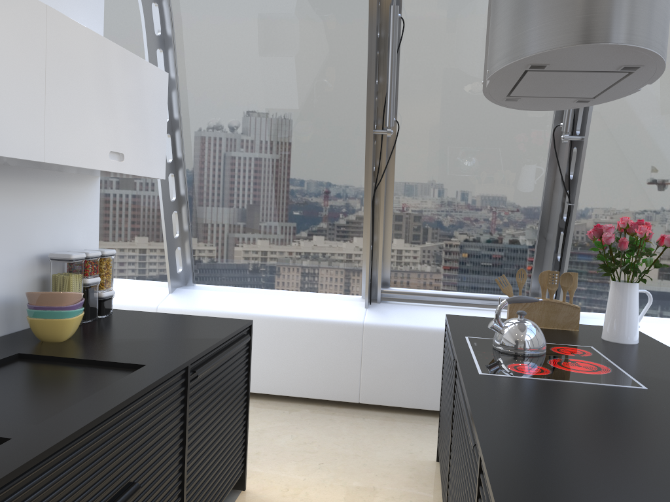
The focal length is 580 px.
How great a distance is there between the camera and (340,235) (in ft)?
14.6

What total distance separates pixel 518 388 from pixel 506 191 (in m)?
2.48

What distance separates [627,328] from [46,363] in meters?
2.46

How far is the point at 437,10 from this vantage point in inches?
150

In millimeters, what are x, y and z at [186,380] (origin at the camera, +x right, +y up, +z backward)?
(-526, -459, -2050)

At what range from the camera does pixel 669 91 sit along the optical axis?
376 centimetres

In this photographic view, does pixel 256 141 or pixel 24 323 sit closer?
pixel 24 323

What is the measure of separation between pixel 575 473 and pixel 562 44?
124 centimetres

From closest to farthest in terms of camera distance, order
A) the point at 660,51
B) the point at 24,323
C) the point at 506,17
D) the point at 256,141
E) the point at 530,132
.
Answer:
the point at 660,51
the point at 506,17
the point at 24,323
the point at 530,132
the point at 256,141

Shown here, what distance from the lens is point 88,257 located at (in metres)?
2.54

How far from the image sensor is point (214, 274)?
4.74m

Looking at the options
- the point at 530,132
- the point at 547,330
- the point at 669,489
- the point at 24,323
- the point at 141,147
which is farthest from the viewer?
the point at 530,132

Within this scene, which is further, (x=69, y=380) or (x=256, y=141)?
(x=256, y=141)

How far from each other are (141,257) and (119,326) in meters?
2.36

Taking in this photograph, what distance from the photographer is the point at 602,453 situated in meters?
1.40

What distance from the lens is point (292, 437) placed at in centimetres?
358

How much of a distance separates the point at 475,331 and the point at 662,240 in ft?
3.14

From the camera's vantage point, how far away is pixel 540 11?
184cm

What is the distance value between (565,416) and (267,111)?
3167 millimetres

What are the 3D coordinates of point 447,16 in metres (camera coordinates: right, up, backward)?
(0.74, 1.54, -3.81)

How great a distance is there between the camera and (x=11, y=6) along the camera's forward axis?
1.74 meters

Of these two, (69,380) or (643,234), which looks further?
(643,234)

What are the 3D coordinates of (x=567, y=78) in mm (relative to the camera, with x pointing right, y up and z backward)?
(857, 637, -2137)
